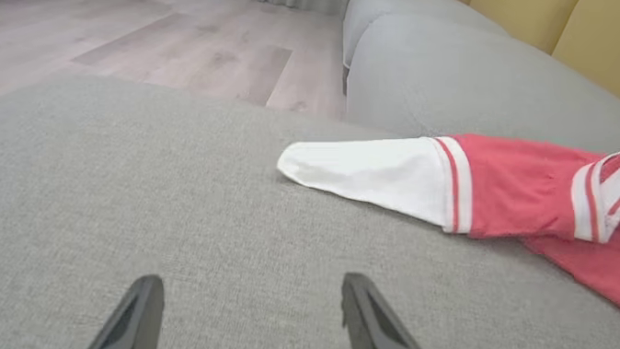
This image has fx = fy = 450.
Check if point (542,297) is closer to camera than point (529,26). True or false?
true
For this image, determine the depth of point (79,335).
around 17.8 centimetres
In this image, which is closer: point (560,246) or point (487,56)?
point (560,246)
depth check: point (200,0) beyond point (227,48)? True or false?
true
